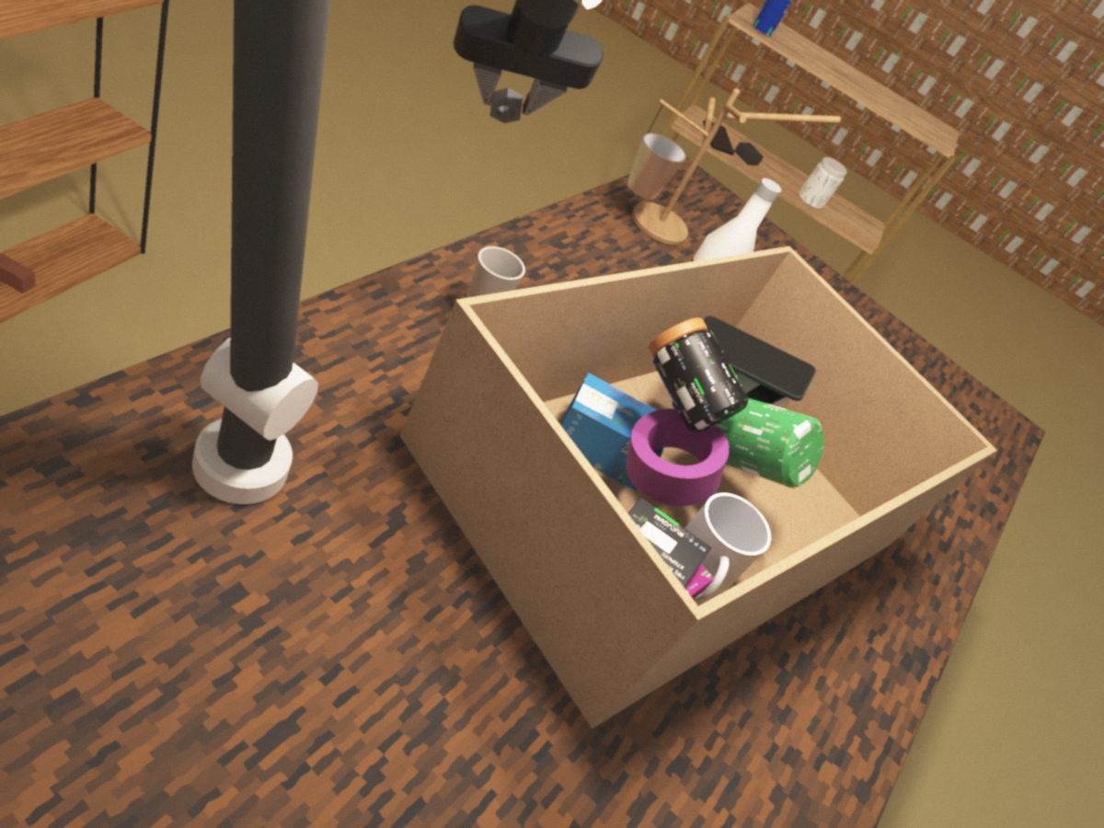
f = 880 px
point (702, 524) to the box at (604, 426) straight line (cm)	17.6
the phone at (762, 361) camera range (cm)	113.1
camera depth of point (702, 524) (cm)	100.2
